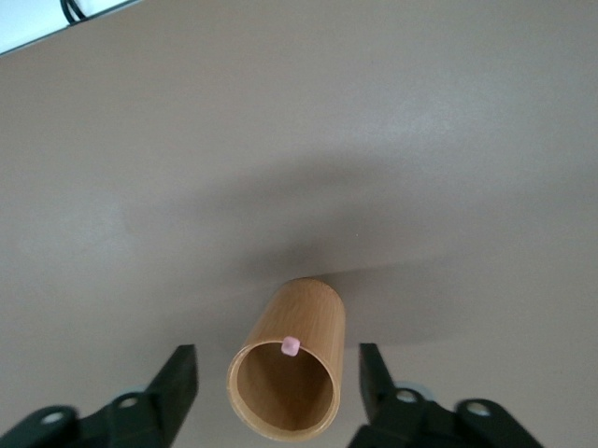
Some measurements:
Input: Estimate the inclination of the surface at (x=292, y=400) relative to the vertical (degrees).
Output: 1
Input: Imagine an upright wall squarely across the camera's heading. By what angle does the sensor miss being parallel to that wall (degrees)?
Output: 76
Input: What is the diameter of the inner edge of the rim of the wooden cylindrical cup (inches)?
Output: 3.0
